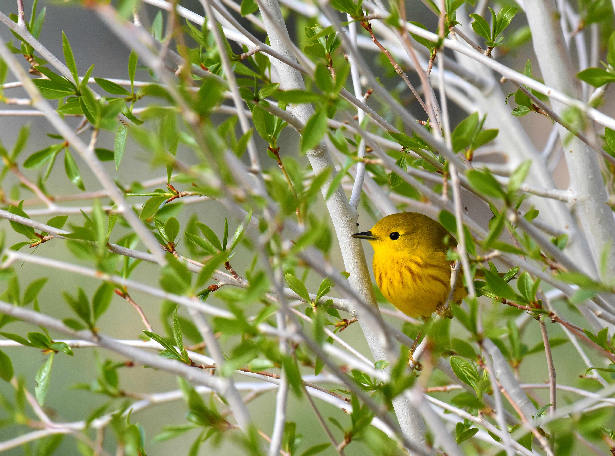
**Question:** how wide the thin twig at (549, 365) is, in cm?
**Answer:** 0.3

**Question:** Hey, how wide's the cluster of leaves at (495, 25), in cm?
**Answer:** 2.3

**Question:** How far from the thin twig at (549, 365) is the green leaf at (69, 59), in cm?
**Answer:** 26.7

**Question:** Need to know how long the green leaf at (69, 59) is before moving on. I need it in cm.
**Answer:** 2.6

